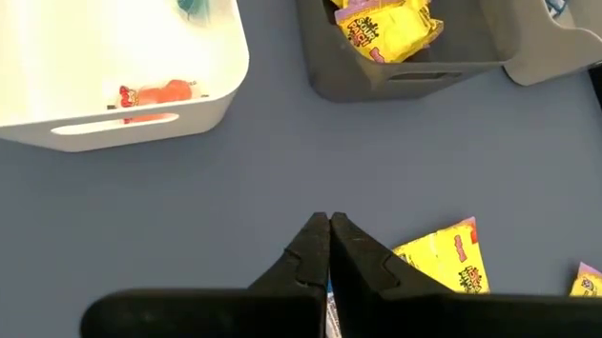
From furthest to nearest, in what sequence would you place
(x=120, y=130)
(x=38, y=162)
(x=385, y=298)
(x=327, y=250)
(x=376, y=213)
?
(x=376, y=213) → (x=38, y=162) → (x=120, y=130) → (x=327, y=250) → (x=385, y=298)

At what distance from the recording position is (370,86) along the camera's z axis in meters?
0.221

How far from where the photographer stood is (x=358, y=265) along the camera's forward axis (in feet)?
0.226

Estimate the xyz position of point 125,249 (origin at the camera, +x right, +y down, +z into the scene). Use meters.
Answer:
(-0.112, 0.052, 0.198)

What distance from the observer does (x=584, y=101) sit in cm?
33.9

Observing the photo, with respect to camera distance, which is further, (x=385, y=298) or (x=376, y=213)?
(x=376, y=213)

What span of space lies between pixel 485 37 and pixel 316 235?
23.1cm

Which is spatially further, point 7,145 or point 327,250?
point 7,145

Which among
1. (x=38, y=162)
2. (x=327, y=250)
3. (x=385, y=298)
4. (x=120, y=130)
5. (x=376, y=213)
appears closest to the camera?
(x=385, y=298)

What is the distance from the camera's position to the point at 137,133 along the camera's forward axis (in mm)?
187

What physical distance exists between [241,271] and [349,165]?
11.5 cm

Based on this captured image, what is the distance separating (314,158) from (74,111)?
0.166 metres

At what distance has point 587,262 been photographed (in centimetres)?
29.8

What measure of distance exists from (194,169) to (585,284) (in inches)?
14.32

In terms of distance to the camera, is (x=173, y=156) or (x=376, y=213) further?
(x=376, y=213)

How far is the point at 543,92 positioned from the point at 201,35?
13.49 inches

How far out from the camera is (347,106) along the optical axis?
0.259 metres

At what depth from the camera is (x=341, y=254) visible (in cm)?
8.2

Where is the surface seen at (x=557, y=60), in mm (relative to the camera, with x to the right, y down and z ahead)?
(226, -96, 271)

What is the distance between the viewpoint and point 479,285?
256 mm

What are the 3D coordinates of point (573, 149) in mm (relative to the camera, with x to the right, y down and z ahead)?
(286, -21, 321)

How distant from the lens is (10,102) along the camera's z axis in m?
0.184
